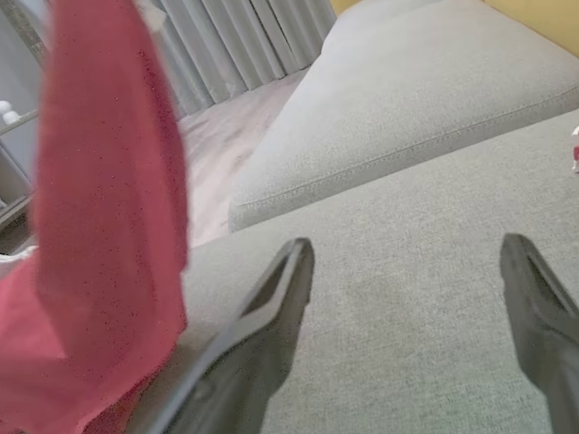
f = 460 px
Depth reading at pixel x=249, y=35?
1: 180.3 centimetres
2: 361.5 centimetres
2
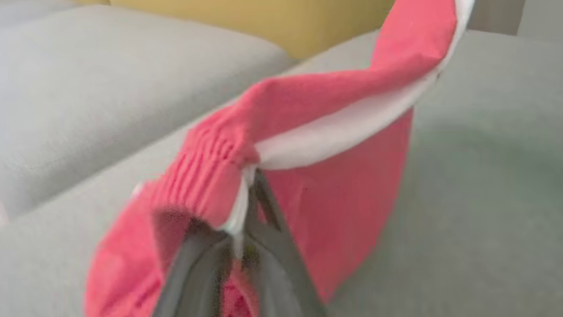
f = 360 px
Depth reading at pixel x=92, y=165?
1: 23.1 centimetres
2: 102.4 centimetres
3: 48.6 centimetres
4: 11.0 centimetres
3
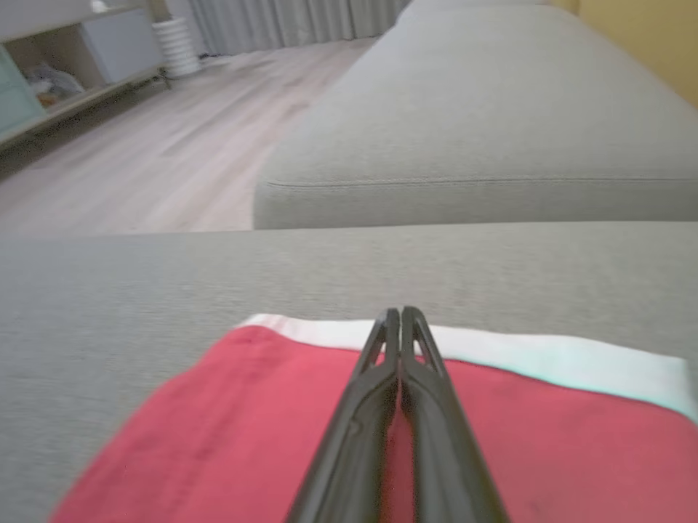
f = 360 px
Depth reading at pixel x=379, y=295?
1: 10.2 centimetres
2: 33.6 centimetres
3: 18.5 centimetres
3
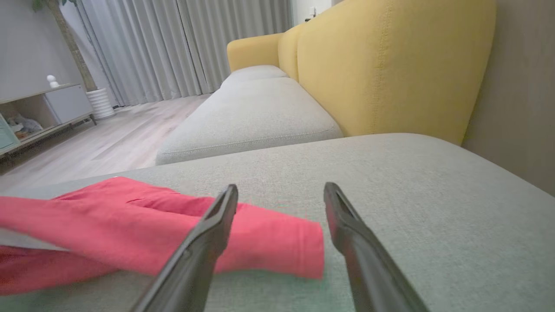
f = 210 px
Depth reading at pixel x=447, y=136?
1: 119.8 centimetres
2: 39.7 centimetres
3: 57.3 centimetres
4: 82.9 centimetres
3
